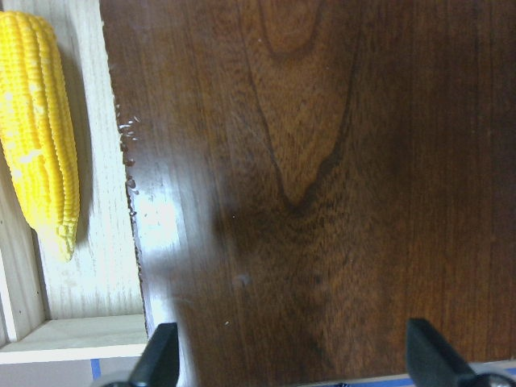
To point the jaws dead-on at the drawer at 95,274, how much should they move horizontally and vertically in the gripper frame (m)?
0.150 left, then 0.025 down
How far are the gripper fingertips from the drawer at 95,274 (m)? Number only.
0.211
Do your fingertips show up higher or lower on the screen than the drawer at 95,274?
lower
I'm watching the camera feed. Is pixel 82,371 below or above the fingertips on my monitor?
below
